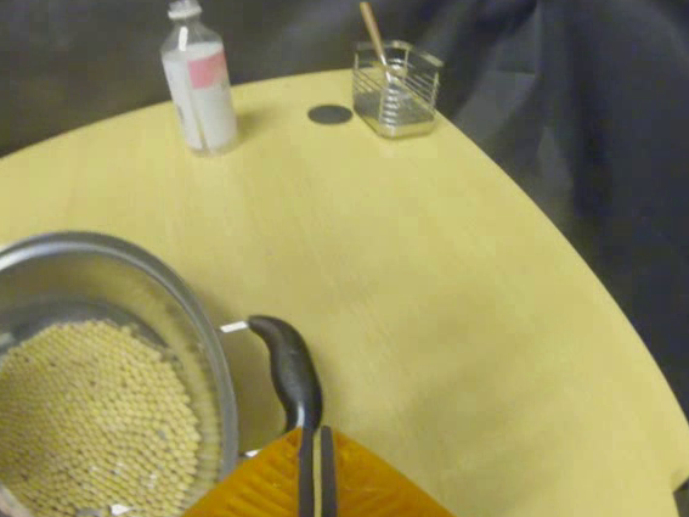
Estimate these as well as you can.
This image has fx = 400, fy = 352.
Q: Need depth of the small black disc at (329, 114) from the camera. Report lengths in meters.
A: It's 0.455 m away.
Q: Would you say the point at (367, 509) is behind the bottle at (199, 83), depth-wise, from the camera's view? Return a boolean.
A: False
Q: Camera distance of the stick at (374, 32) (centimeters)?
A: About 38.9 cm.
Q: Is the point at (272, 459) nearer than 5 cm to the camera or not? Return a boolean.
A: False
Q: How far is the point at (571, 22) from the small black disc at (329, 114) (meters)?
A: Close to 0.545 m.
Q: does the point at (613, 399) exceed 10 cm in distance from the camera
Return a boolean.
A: True
